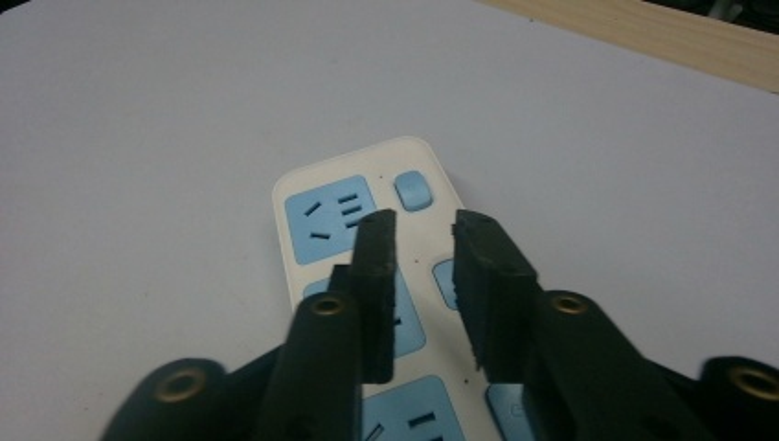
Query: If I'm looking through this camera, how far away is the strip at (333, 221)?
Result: It's 15.2 cm away.
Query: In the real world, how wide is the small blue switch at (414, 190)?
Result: 1.2 cm, roughly.
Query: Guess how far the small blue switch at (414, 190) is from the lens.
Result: Maybe 15.4 cm.
